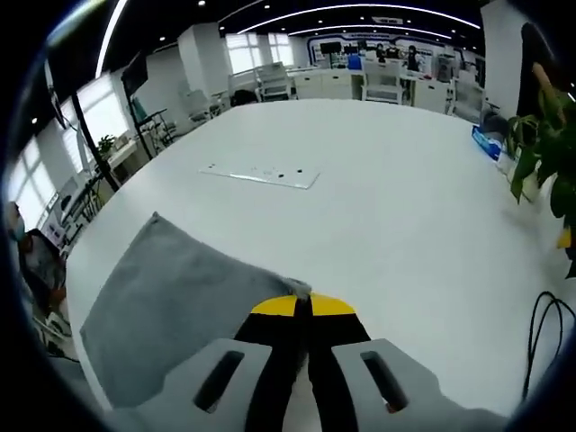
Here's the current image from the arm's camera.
camera to the towel seen at [171, 306] distance pls
Report lengths in cm. Digits only.
16.6
So how far away from us is the point at [199, 308] in this picture, in cm? Digits only.
16.6
Compared to the flat white plate seen at [259, 174], how much farther from the lens is the point at [193, 65], in cm? Digits only.
231.7
If you measured from the camera, how much farther would the point at [292, 112] be than the point at [330, 255], in cm? Digits only.
43.0
I want to know how far the point at [202, 62] is from the camera. Report lengths in cm. Digits only.
268.6
Give me the depth of the point at [312, 140]. Report lengths in cm. Digits only.
42.9
Checking: how far is the point at [219, 248] from my camera right now, in cm? Digits only.
24.6
